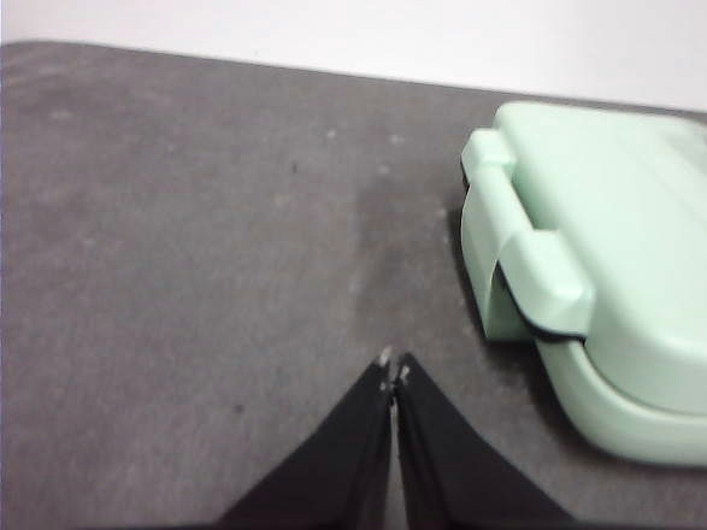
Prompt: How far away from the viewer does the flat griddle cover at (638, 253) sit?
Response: 0.236 m

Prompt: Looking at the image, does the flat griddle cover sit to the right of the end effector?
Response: yes

